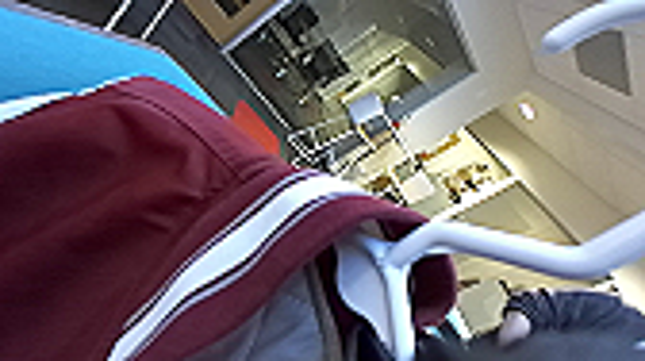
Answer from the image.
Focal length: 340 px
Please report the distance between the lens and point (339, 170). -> approx. 12.0 ft
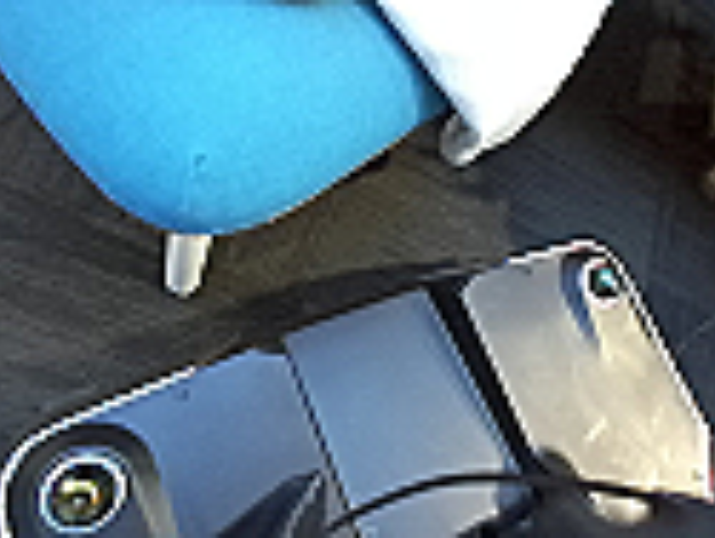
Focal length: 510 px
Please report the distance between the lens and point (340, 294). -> approx. 2.5 ft
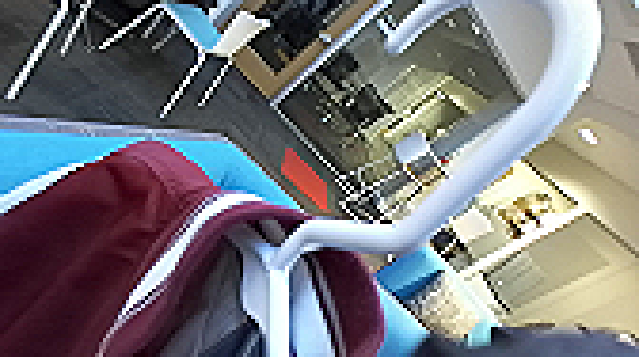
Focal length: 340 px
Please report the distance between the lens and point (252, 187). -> approx. 2.4 ft
